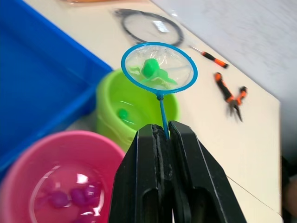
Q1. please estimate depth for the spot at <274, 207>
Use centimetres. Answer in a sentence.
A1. The camera sees the spot at <274, 207> at a depth of 33.5 cm.

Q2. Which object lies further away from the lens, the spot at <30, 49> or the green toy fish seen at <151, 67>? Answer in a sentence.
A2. Of the two, the spot at <30, 49> and the green toy fish seen at <151, 67>, the farther is the spot at <30, 49>.

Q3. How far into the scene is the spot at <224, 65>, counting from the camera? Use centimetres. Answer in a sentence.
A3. The camera is separated from the spot at <224, 65> by 54.2 cm.

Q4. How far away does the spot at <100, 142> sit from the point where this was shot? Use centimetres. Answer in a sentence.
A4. The distance from the camera to the spot at <100, 142> is 18.6 cm.

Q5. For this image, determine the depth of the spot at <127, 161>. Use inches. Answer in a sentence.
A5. Along the camera's viewing axis, the spot at <127, 161> is 2.6 in out.

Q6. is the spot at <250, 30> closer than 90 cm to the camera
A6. Yes

